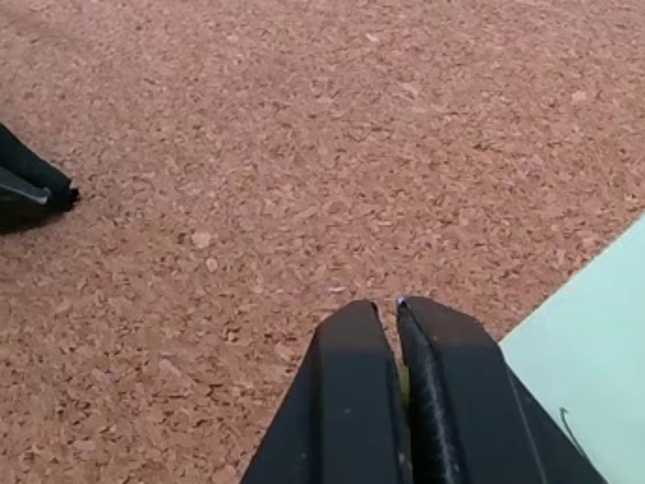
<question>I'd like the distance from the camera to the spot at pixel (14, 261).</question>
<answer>Close to 5.2 inches.</answer>
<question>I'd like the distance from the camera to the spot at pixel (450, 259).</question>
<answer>Close to 4.9 inches.</answer>
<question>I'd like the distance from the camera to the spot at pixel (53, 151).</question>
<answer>Close to 6.2 inches.</answer>
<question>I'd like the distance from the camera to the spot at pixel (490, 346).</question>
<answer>Close to 3.4 inches.</answer>
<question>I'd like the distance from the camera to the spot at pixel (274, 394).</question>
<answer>Close to 4.2 inches.</answer>
